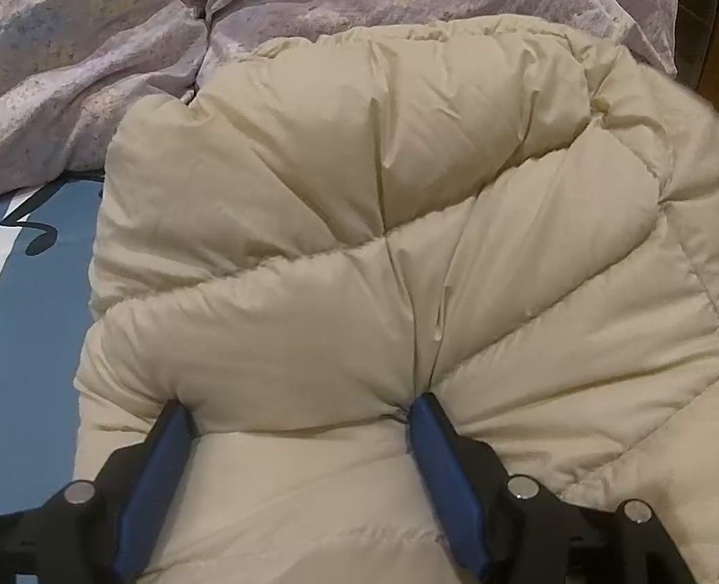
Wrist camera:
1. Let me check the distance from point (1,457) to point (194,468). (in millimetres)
118 mm
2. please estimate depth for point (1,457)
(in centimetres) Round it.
13 cm
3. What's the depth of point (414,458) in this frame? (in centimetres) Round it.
11 cm
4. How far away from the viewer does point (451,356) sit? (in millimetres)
110 mm
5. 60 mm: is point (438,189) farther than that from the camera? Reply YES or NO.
YES
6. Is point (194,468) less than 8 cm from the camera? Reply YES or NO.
NO
